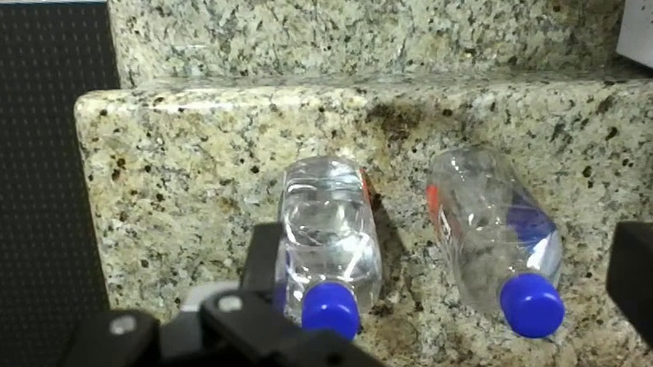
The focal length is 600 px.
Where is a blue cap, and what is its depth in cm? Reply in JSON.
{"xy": [530, 301], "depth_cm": 30.6}
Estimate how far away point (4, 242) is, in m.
1.552
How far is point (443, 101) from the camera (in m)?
0.449
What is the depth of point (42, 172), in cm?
148.7
